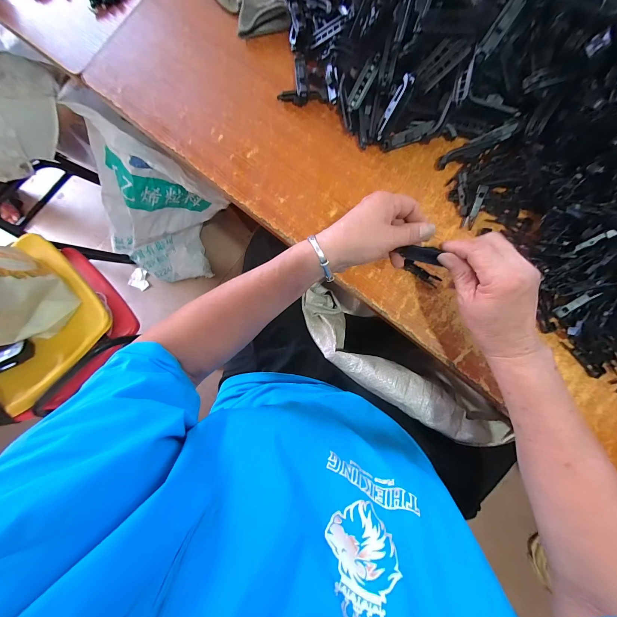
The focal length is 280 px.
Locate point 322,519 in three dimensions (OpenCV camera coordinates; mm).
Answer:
(11, 165, 215)

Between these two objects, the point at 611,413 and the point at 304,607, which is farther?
the point at 611,413

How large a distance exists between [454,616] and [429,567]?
0.03 metres

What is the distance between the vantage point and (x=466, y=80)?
0.33 meters

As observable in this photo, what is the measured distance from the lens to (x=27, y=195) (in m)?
1.18

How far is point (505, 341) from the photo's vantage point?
260mm

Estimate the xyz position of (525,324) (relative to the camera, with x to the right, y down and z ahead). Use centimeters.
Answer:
(20.0, 1.5, 25.4)

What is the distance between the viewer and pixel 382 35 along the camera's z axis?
1.165 feet

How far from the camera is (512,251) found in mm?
262

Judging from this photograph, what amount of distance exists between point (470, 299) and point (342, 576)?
0.26 m

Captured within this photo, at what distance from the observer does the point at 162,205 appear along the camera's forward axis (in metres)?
0.80

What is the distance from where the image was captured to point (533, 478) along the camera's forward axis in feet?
0.86

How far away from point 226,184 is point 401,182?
259 millimetres

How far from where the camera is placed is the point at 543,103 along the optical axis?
32.7cm

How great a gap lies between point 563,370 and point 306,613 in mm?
384

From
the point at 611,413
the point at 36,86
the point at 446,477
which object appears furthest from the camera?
the point at 36,86

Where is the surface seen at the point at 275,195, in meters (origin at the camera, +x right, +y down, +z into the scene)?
(-0.049, -0.168, 0.409)

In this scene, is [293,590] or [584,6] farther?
[584,6]

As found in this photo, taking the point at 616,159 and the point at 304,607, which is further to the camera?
the point at 616,159

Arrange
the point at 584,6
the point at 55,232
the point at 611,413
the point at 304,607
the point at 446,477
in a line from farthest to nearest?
1. the point at 55,232
2. the point at 446,477
3. the point at 611,413
4. the point at 584,6
5. the point at 304,607

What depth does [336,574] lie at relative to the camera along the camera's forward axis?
0.19 m

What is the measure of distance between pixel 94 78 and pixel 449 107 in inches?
22.26

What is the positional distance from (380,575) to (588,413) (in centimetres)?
32.8
